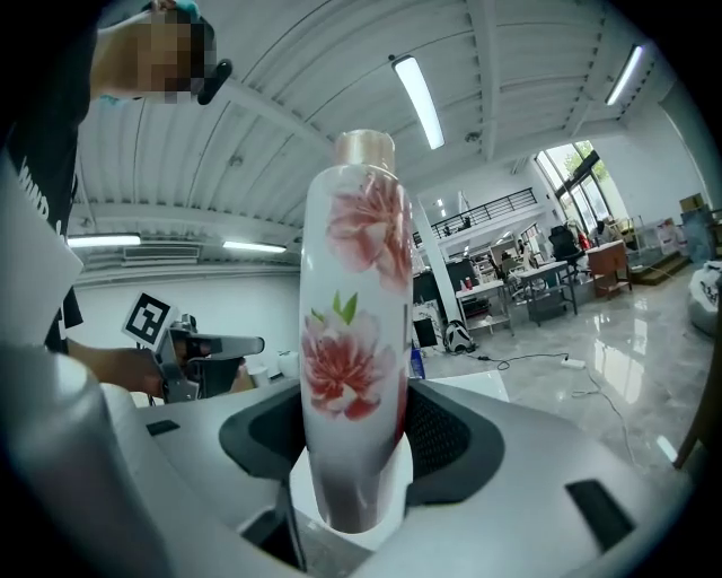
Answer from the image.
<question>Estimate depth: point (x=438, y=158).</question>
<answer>Close to 2.18m.</answer>
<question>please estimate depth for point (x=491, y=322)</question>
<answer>Maybe 2.19m.</answer>
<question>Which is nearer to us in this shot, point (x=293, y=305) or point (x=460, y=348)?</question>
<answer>Point (x=460, y=348), by the look of it.</answer>
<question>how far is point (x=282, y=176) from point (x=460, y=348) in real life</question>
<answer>roughly 3.38m</answer>
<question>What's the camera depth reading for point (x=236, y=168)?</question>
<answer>About 1.40m from the camera.</answer>
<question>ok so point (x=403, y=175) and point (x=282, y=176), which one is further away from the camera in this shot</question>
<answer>Point (x=403, y=175) lies farther out.</answer>
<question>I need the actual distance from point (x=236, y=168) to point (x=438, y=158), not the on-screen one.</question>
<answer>It's about 2.82m.</answer>
